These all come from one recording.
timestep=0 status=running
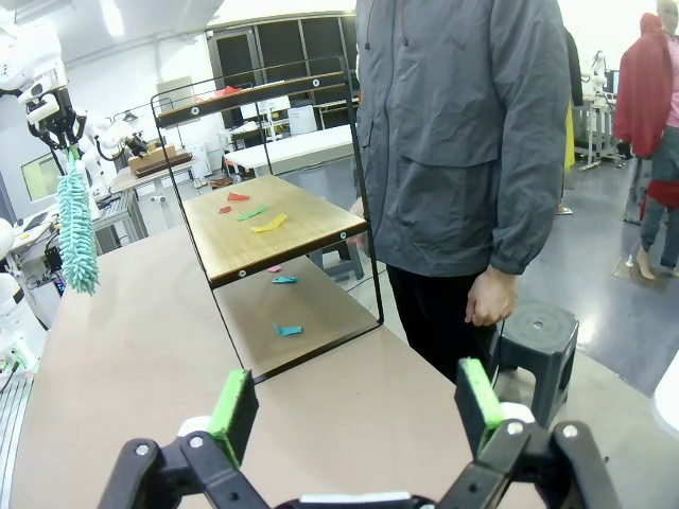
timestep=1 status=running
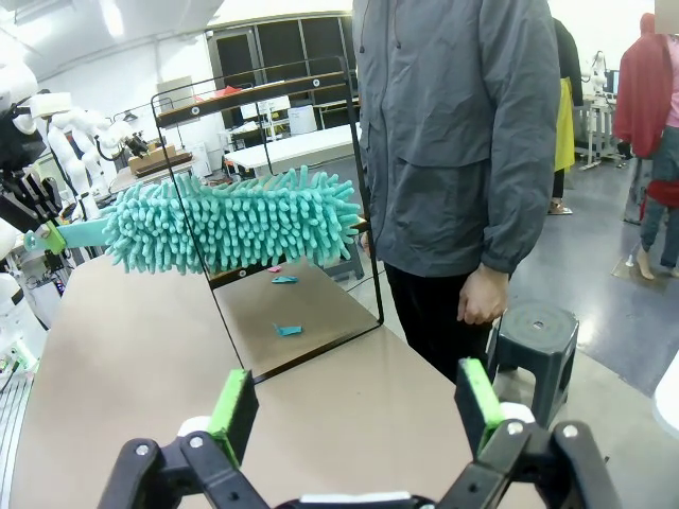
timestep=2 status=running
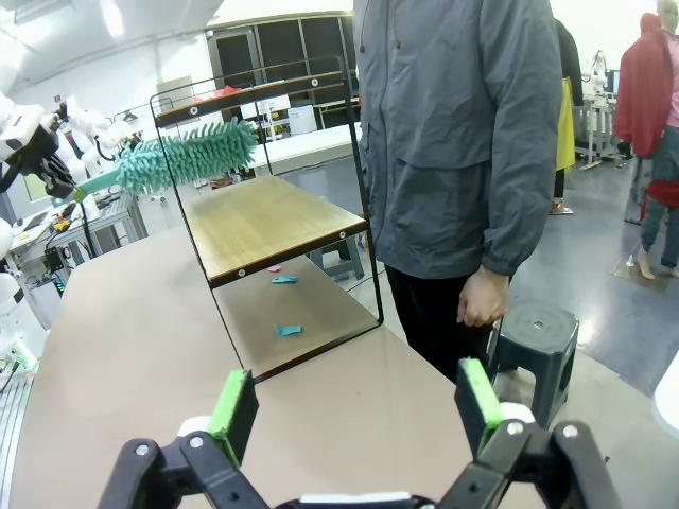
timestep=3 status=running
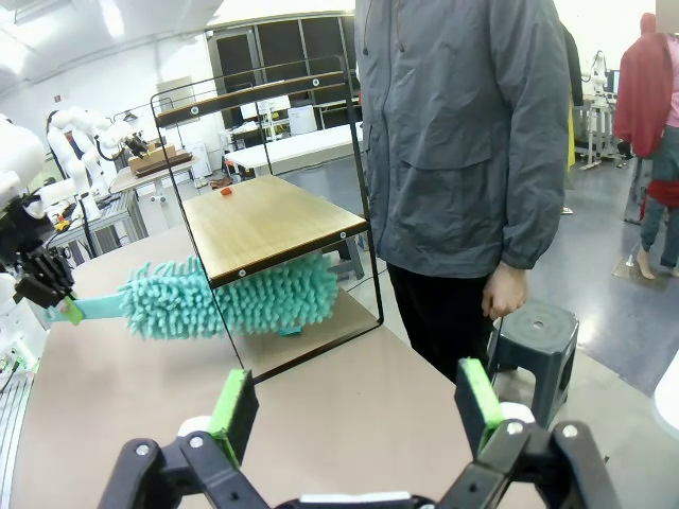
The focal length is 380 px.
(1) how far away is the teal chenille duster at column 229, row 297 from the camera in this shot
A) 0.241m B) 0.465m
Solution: B
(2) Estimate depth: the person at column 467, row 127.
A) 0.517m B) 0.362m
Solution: A
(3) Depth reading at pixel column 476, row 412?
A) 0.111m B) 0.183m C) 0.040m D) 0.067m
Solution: A
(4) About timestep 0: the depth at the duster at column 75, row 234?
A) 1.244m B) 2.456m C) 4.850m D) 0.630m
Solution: D
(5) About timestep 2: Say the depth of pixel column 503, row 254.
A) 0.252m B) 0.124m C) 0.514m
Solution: C
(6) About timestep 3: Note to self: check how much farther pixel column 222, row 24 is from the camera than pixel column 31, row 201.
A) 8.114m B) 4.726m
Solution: B
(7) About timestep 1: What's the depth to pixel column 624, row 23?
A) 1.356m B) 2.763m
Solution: B
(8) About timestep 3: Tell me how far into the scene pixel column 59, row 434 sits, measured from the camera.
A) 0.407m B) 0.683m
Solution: A
